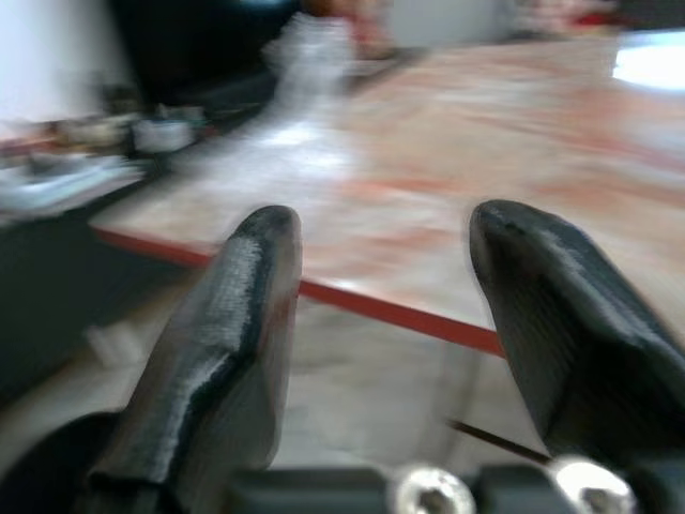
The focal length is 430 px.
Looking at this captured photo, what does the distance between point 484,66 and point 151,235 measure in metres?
0.719

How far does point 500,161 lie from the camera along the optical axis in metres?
0.424

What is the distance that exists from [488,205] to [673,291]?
212mm

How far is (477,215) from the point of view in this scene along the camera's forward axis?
0.091m

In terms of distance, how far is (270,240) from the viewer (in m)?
0.074

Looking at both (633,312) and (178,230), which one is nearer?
(633,312)

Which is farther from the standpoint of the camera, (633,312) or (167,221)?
(167,221)

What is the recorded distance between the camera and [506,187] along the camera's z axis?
14.72 inches

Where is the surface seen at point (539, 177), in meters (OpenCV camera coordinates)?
(0.178, -0.067, 0.381)

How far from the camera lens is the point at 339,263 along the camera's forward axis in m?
0.320

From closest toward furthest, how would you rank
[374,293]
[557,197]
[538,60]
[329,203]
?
1. [374,293]
2. [557,197]
3. [329,203]
4. [538,60]

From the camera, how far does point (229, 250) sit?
2.77 inches

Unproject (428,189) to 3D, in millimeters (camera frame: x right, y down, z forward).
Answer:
(83, -59, 398)

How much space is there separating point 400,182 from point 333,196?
0.066m

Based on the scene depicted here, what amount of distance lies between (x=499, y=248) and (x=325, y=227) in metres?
0.292

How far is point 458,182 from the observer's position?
1.307ft

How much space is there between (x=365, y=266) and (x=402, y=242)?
38 millimetres

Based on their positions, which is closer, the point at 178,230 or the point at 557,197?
the point at 557,197

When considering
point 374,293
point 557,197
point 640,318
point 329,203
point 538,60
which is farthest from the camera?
point 538,60

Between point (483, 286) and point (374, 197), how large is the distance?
12.37 inches

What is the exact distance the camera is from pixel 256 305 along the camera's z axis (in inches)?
2.38

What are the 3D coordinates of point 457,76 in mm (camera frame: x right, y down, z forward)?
(224, -333, 814)

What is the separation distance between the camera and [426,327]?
0.860 feet
